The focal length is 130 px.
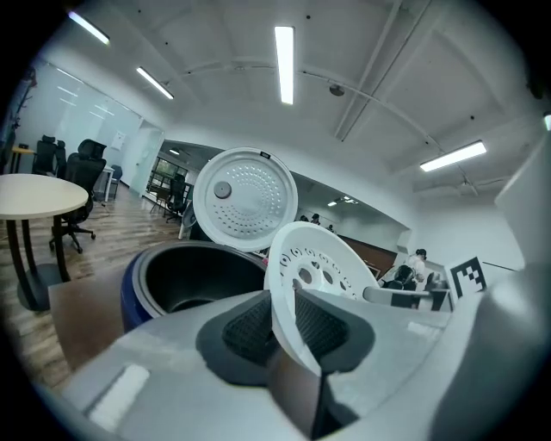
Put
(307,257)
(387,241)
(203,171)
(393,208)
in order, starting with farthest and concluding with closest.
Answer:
(387,241)
(393,208)
(203,171)
(307,257)

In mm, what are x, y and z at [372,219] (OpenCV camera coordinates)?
(3704, -257, 4603)

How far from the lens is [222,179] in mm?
306

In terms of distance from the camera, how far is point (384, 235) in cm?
371.3

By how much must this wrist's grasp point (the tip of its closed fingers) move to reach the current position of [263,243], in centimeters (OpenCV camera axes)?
(-5.1, -0.6, 22.7)

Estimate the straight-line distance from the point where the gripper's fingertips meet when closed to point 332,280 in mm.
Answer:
101

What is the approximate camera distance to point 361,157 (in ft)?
8.679

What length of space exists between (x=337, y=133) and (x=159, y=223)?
4.467 m

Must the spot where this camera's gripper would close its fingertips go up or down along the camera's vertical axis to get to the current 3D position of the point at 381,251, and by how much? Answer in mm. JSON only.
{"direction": "down", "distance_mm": 814}

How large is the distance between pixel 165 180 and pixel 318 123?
485.8cm

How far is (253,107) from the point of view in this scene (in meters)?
2.681

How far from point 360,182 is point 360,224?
9.750ft

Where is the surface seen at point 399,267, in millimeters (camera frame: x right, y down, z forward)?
(2990, 1056, 2514)

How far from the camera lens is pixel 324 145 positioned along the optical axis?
270.2cm

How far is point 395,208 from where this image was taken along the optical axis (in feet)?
8.633

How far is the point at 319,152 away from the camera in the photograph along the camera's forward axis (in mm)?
2727

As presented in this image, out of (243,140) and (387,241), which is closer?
(243,140)

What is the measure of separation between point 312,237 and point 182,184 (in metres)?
3.293

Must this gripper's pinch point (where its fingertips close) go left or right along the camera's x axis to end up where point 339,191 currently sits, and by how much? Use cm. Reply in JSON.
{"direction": "right", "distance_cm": 135.4}

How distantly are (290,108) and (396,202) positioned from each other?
3.535m

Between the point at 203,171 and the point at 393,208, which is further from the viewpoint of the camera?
the point at 393,208

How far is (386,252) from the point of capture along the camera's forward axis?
3.364 metres

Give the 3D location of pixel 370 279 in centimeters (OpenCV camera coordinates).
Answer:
(16.1, 9.6, 19.5)

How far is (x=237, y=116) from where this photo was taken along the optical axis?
2.774m

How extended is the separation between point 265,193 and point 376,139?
3364 mm

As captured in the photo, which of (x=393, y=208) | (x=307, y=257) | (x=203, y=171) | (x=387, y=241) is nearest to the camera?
(x=307, y=257)

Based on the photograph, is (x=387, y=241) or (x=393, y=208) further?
(x=387, y=241)
